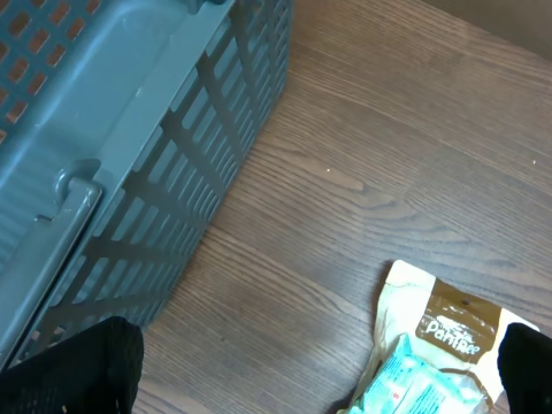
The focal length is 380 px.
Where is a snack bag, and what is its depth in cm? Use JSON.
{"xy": [442, 327], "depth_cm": 35.1}
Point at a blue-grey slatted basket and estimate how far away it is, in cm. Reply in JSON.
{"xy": [114, 93], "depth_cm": 42.0}
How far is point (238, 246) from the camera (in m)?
0.408
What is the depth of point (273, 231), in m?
0.412
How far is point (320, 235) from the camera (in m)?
0.411
